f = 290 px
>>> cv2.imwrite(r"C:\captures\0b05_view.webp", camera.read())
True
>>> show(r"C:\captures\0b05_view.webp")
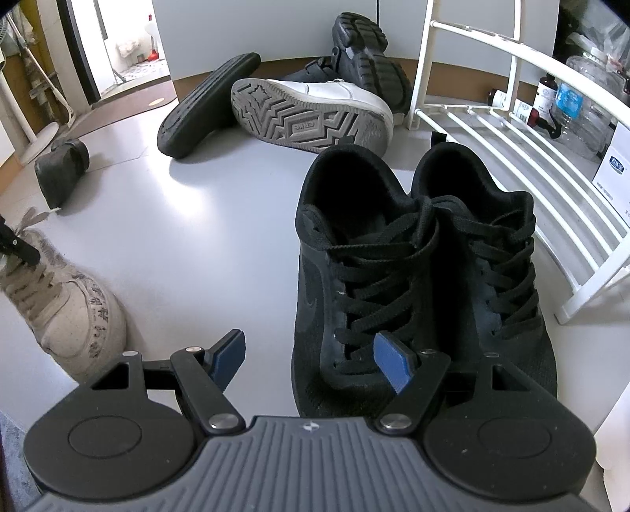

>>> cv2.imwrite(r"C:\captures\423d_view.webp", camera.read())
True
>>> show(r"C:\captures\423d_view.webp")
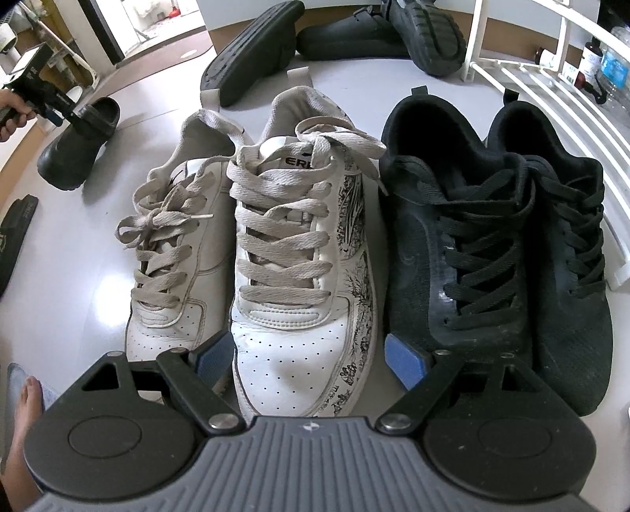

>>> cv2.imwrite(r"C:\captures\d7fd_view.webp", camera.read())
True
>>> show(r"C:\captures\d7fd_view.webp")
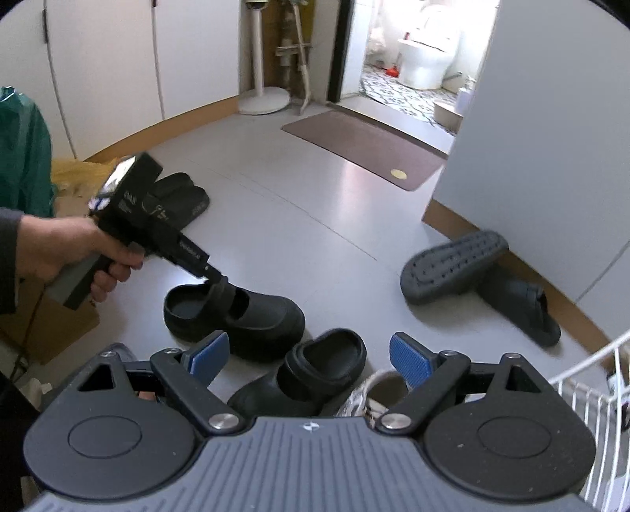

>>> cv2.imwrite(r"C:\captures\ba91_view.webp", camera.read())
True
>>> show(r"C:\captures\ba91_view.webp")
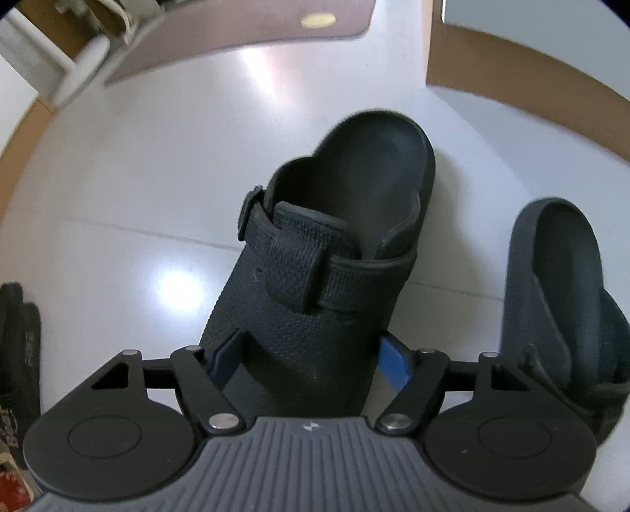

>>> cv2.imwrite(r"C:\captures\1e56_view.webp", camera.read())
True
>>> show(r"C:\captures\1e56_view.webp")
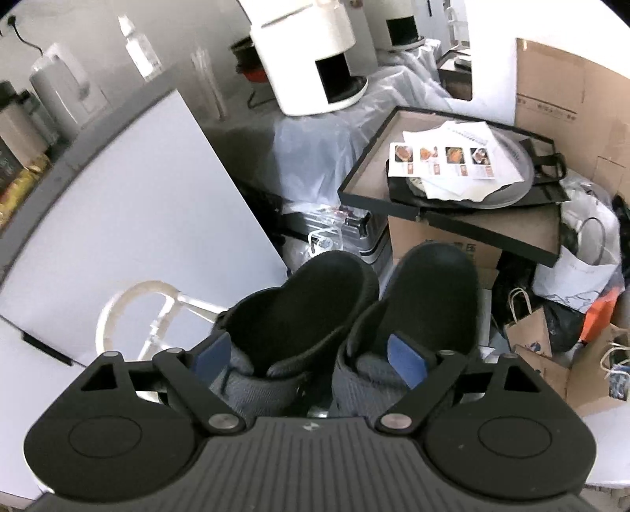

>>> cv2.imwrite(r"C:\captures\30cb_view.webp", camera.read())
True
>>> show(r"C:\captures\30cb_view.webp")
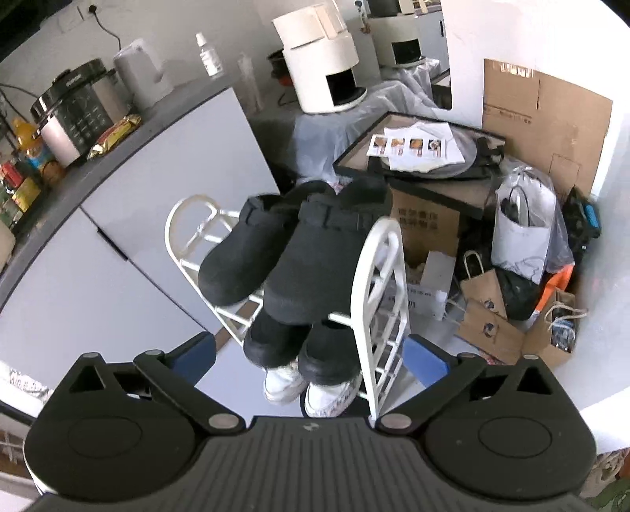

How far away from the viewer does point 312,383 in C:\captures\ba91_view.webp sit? 0.132 metres
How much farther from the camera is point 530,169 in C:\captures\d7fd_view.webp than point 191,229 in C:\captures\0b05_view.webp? 0.118 metres
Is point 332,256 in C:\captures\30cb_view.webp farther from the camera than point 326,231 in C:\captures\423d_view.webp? yes
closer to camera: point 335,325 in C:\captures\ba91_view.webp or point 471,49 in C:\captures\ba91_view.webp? point 335,325 in C:\captures\ba91_view.webp
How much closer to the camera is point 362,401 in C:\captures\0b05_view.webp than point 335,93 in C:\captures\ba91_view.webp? 0.161 metres
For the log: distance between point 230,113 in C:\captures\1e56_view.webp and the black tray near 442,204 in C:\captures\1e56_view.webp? 0.645 metres
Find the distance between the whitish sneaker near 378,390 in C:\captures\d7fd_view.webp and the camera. 0.409 metres
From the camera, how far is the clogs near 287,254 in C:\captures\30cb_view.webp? 0.376 metres
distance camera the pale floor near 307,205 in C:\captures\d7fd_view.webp 0.762 metres
